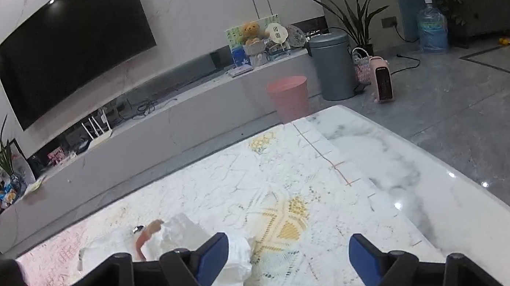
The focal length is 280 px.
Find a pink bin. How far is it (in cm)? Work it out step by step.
Pixel: (288, 94)
Edges: (274, 104), (307, 92)
Apparent size = √((307 - 274)² + (104 - 92)²) = 35 px
Physical size ≈ 17.4 cm
Distance = focal length × physical size / apparent size = 280 × 17.4 / 35 = 139.2 cm
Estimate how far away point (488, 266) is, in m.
0.199
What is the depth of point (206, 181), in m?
0.457
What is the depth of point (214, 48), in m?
1.581
